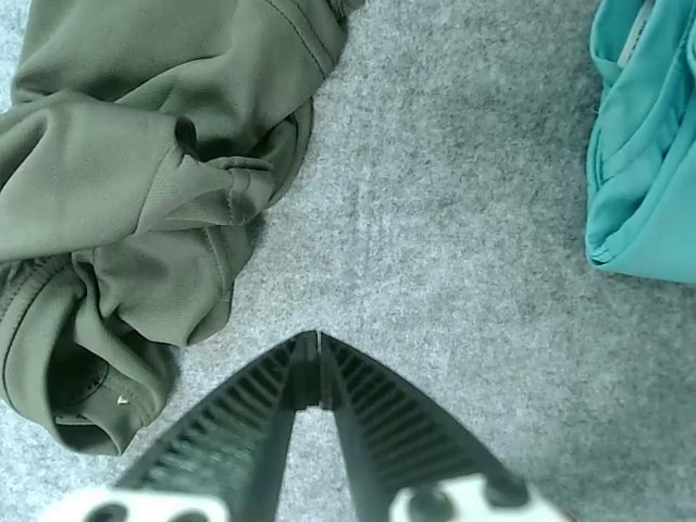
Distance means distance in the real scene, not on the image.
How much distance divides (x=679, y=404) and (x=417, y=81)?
0.174m

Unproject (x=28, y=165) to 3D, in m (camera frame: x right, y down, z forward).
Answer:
(-0.099, -0.029, 0.158)

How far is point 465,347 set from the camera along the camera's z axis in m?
0.206

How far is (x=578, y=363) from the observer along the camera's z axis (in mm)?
205

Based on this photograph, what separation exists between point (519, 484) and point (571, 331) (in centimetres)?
14.1

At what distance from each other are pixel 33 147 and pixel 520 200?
175 mm

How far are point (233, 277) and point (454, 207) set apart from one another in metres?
0.094

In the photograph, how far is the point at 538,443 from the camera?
0.214 m

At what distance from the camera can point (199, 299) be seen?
0.194 m

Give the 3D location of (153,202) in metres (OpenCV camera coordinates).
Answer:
(-0.060, -0.018, 0.160)

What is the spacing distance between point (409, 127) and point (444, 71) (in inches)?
0.94

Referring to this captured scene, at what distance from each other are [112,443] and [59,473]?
49 mm

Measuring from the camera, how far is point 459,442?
0.090m

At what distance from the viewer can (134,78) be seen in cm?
18.8

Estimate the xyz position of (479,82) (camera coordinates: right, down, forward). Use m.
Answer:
(0.053, -0.066, 0.187)

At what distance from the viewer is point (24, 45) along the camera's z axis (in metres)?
0.189

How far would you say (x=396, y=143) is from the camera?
197mm

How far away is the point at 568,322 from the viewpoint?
20.2 cm
